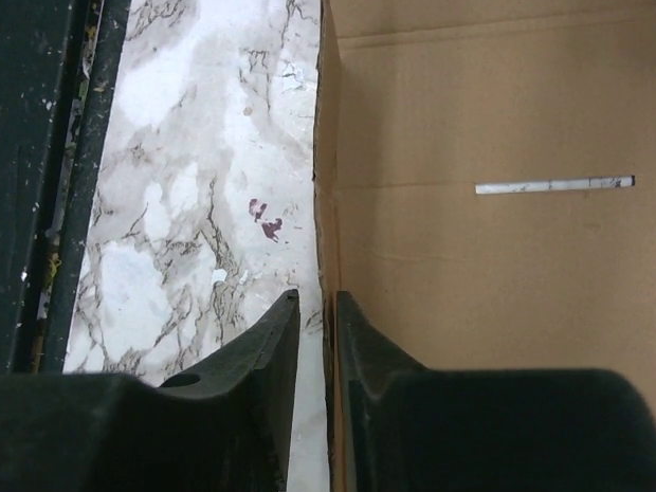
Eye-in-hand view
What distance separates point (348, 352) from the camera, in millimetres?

It's about 96 mm away.

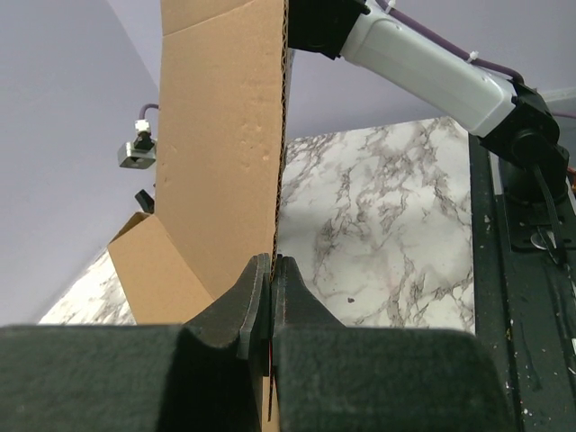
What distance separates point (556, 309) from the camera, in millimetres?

It's about 352 mm away.

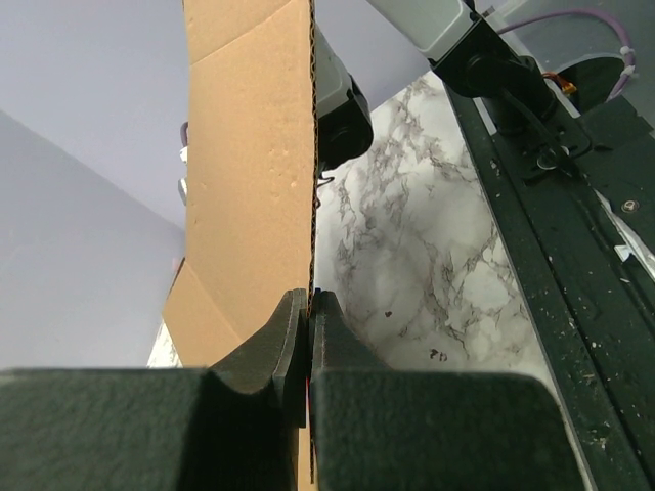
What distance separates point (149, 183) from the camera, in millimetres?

It's about 931 mm away.

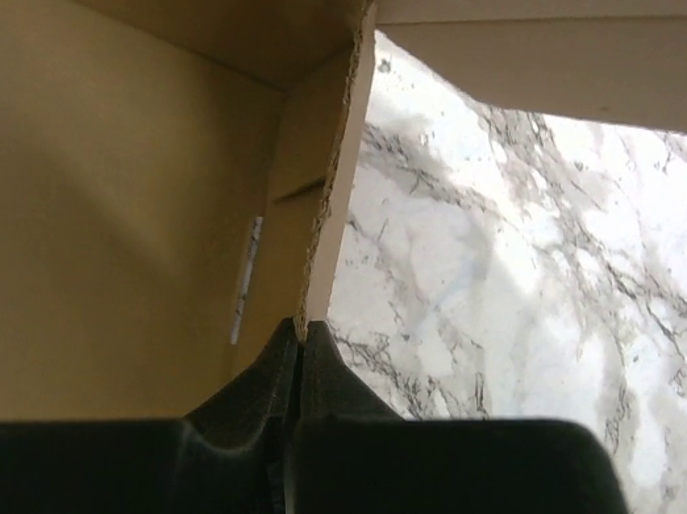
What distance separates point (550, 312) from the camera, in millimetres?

It's about 297 mm away.

